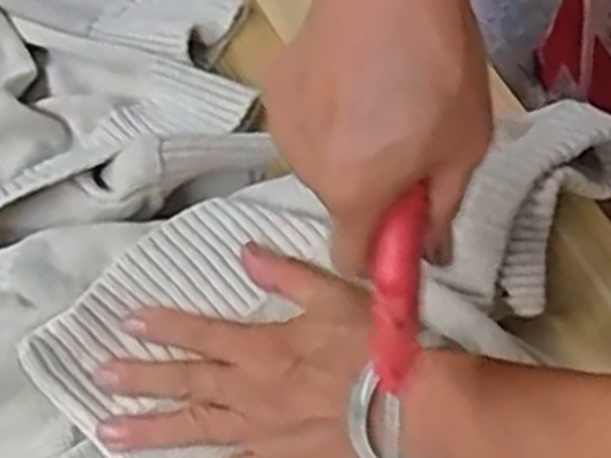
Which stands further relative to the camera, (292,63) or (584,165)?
(584,165)

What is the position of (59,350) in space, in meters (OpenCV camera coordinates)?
(-0.123, 0.061, 0.492)

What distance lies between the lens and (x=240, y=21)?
2.072 ft

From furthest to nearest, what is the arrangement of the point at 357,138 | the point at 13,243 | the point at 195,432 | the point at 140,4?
the point at 140,4
the point at 13,243
the point at 195,432
the point at 357,138

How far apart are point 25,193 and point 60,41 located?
0.463 ft

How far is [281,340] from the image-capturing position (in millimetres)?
449

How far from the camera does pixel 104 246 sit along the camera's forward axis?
503mm

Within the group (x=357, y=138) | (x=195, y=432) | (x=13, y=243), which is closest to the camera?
(x=357, y=138)

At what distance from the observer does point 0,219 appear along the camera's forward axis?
1.692 ft

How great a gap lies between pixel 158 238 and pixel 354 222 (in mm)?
186

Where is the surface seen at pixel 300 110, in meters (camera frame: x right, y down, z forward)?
(-0.001, -0.043, 0.344)

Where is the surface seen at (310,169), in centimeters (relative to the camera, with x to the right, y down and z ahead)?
(0.2, -2.2, 34.5)

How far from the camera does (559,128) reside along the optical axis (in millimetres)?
520

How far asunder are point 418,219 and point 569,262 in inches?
8.75

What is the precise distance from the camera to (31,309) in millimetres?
500

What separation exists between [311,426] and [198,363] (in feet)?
0.219

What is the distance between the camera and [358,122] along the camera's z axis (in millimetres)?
327

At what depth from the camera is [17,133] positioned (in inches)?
22.64

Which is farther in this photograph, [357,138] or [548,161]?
[548,161]

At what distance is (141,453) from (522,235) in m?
0.222

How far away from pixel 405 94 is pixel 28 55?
368 mm

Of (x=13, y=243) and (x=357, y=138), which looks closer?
(x=357, y=138)

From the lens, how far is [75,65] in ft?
2.037
